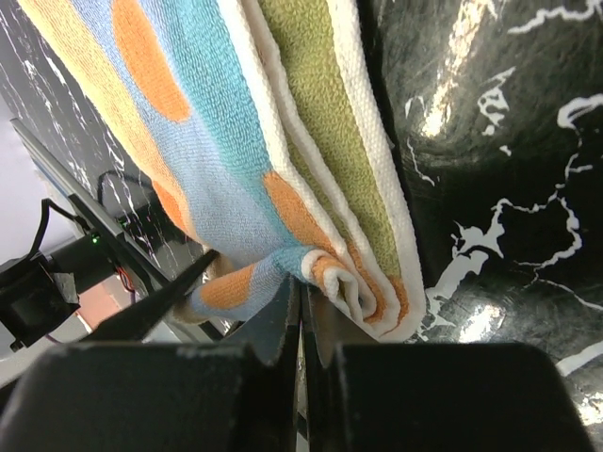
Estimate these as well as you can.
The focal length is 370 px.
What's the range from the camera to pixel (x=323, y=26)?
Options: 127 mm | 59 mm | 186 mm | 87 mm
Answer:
87 mm
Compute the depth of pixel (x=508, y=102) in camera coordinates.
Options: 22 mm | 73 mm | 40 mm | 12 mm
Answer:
73 mm
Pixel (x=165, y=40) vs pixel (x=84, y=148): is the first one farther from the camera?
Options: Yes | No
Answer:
No
